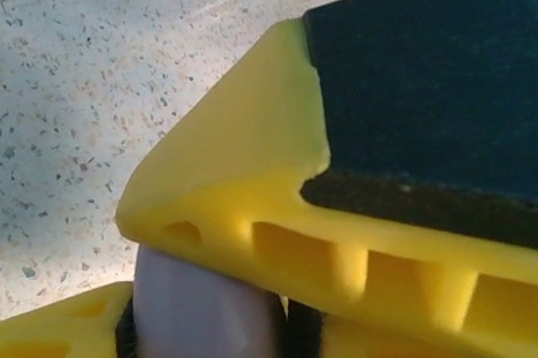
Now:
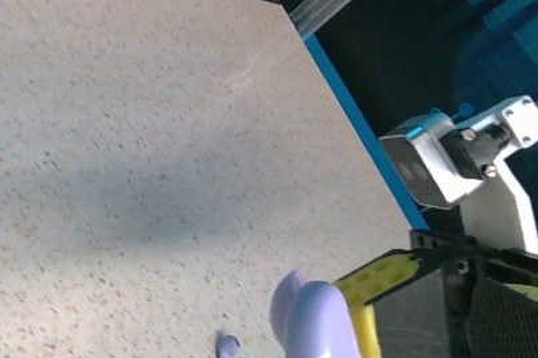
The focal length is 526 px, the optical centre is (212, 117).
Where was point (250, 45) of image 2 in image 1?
out of view
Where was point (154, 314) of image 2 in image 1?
hidden
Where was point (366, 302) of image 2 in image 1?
moved
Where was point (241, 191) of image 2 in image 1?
hidden
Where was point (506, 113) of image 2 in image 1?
moved
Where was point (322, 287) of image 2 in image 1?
moved
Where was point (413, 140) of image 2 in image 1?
moved
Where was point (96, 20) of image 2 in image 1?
out of view
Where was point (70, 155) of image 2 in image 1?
out of view
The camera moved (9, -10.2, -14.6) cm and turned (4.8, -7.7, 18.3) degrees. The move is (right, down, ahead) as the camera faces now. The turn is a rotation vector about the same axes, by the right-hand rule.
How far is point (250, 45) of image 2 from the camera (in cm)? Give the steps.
Match in image 1: out of view, so can't triangulate
Estimated depth ≈ 71.6 cm
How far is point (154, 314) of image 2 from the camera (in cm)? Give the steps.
Match in image 1: hidden, so can't triangulate
Estimated depth ≈ 38.5 cm
